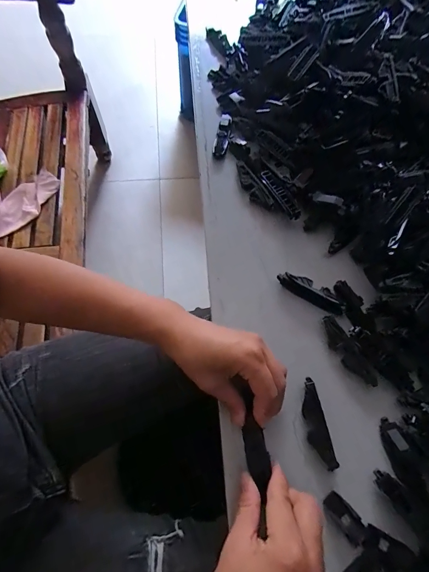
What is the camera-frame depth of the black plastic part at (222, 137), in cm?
44.2
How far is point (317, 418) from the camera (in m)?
0.30
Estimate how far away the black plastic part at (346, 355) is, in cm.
33.8
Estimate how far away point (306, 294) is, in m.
0.36
